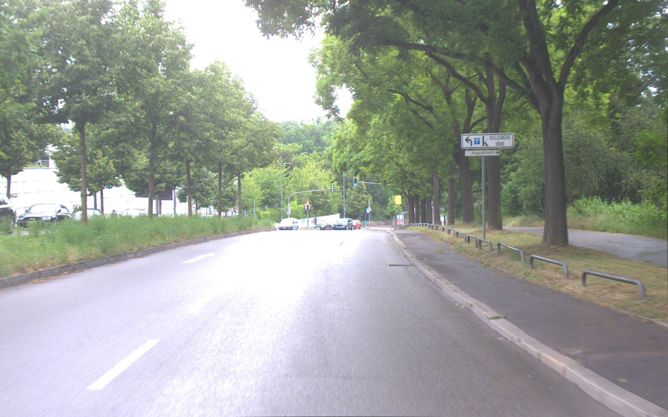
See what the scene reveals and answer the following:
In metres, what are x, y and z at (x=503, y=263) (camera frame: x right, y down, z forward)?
(3.29, 1.12, 22.76)

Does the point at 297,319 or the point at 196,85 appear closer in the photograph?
the point at 297,319

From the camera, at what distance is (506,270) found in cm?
2172

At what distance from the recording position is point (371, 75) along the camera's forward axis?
46691 millimetres

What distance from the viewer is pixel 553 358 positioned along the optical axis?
408 inches

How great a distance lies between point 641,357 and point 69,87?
2131 cm

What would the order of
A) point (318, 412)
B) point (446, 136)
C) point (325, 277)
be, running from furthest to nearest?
point (446, 136) > point (325, 277) > point (318, 412)

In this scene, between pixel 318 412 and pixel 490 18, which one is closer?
pixel 318 412

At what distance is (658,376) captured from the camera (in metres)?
9.09

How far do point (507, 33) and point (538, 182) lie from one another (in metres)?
53.6

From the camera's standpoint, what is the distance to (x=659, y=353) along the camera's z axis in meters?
10.3

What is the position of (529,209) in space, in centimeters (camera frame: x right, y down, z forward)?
(1281, 33, 7718)

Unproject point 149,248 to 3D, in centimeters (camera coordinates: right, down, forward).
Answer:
(-455, 111, 2972)

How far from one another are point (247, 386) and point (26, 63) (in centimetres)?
1451

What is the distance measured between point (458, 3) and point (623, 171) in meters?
34.9

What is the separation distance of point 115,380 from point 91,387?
12.4 inches

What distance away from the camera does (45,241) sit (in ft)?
77.9

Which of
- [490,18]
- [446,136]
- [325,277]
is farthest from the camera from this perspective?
[446,136]

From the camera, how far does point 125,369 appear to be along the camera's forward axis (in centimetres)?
1012

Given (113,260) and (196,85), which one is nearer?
(113,260)

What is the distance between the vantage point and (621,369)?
9499 mm

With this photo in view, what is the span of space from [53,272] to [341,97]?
25525 mm

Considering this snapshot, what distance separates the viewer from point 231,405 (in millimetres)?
8513
